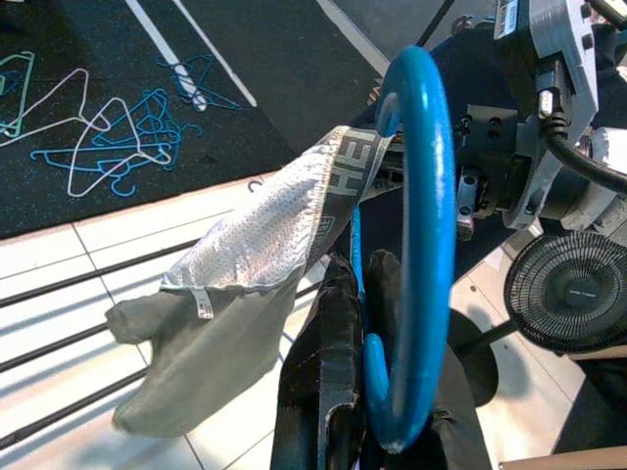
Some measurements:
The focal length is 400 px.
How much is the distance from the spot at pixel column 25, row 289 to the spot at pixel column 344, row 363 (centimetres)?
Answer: ~93.9 cm
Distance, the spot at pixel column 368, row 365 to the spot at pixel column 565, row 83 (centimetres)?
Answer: I'd say 16.1 cm.
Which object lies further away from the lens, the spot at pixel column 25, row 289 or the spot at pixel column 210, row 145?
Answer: My answer is the spot at pixel column 210, row 145.
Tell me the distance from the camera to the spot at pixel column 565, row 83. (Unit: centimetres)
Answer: 16.3 cm.
